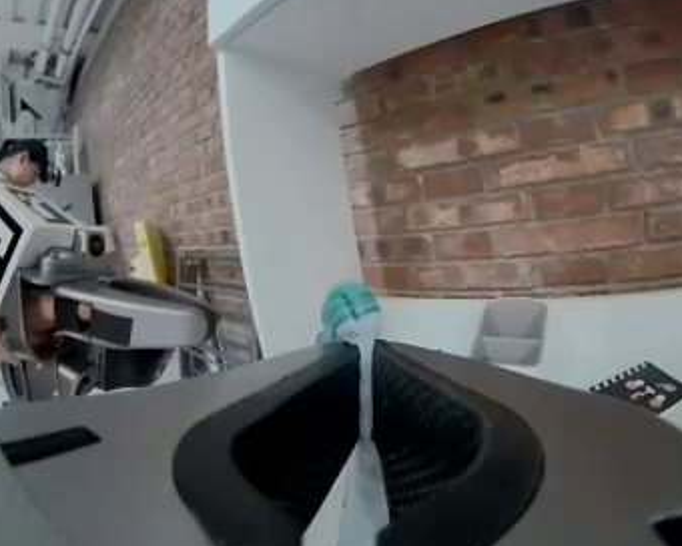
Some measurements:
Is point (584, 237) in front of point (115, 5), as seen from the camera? Yep
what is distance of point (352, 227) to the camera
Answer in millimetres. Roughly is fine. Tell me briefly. 564 millimetres.
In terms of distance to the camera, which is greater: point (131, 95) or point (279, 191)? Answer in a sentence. That's point (131, 95).
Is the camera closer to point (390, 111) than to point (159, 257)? Yep
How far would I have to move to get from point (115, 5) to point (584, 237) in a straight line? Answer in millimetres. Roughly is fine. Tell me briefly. ~2792 millimetres
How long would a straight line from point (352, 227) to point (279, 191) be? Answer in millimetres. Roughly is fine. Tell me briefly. Straight line: 181 millimetres.
